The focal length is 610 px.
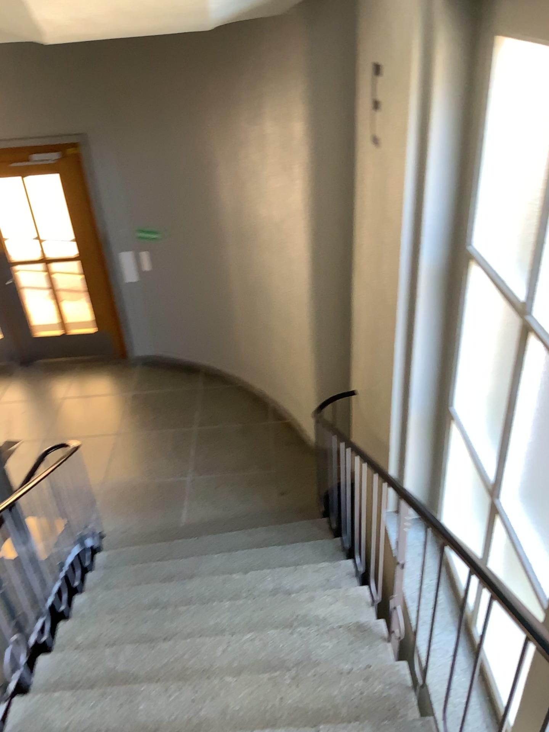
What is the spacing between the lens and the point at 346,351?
16.3ft

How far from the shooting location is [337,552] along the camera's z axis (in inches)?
147

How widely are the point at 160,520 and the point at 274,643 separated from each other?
201cm

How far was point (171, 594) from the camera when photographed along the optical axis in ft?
11.0

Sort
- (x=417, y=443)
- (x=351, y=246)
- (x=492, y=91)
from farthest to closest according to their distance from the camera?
1. (x=351, y=246)
2. (x=417, y=443)
3. (x=492, y=91)

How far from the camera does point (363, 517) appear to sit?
324 cm

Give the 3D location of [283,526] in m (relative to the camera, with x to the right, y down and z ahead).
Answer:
(0.07, 1.19, 4.31)

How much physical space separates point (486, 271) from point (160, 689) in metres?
2.28

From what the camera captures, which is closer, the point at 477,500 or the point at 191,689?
the point at 191,689

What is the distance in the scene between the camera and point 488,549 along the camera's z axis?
2635 mm

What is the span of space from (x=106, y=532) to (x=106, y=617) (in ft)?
4.31

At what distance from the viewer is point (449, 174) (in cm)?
256

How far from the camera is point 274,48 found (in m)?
4.13

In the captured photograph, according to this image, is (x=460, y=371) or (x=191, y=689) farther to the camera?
(x=460, y=371)

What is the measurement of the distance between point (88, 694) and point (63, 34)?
2.99 m

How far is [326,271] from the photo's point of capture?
4.52 m

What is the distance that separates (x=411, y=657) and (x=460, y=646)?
63 centimetres

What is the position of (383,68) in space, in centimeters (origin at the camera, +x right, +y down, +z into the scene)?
(59, -154, 325)

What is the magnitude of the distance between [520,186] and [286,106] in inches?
88.8

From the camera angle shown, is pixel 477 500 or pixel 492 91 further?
pixel 477 500

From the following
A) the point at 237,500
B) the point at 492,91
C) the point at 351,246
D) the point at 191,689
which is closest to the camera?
the point at 492,91

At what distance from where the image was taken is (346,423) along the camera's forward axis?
4.78 m

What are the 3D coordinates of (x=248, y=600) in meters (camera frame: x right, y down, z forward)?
(-0.13, 1.27, 3.19)
